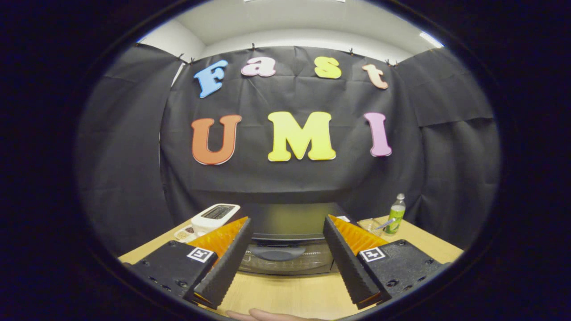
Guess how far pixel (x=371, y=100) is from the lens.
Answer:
The depth is 72.9cm.
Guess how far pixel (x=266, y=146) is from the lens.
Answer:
The depth is 68.9cm.
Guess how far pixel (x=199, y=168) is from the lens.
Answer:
The depth is 63.9cm.
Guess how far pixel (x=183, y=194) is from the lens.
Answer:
The depth is 61.3cm.
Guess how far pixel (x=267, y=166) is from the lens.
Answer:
The depth is 67.4cm.
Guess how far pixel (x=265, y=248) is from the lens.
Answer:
The depth is 20.7cm.
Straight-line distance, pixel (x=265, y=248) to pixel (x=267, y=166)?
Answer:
About 49.6cm apart.
